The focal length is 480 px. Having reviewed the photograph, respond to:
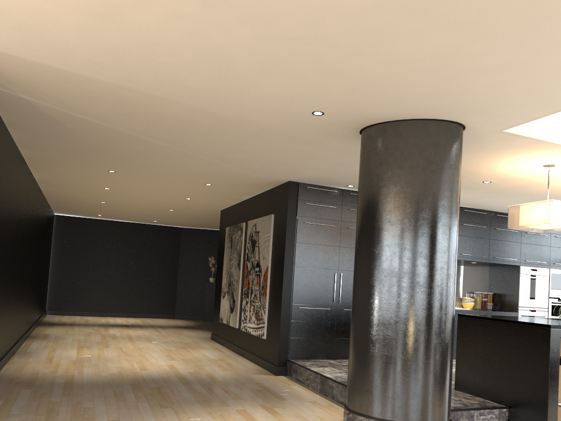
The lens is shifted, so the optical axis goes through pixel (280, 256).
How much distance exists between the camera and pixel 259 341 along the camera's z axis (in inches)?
294

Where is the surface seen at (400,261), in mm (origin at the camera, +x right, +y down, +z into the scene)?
(1002, 41, 4029)

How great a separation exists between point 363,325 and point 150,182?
483 centimetres

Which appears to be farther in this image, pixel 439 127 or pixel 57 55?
pixel 439 127

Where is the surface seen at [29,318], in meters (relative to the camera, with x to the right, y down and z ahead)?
(-4.66, 1.14, 8.99)

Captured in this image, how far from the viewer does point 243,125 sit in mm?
4522

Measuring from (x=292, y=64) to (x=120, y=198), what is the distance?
709 centimetres

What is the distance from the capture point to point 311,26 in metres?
2.71

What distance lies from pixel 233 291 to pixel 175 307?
598cm

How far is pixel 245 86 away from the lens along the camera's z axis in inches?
142

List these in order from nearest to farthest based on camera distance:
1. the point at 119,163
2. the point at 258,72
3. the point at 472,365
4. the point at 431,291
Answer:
1. the point at 258,72
2. the point at 431,291
3. the point at 472,365
4. the point at 119,163

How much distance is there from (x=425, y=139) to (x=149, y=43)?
2.30 metres

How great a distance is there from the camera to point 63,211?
12338 mm

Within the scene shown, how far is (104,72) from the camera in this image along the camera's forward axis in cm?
351

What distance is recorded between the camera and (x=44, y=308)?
12.2 metres

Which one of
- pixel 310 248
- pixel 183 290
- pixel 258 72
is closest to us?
pixel 258 72

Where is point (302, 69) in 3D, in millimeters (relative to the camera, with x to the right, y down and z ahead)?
(146, -1263, 3268)

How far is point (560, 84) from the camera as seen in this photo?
3240mm

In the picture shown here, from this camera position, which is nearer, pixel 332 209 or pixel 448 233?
pixel 448 233

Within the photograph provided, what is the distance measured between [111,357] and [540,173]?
6328mm

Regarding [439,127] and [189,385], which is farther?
[189,385]

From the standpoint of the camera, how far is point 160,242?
14209 millimetres

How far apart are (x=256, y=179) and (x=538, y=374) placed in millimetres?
4277
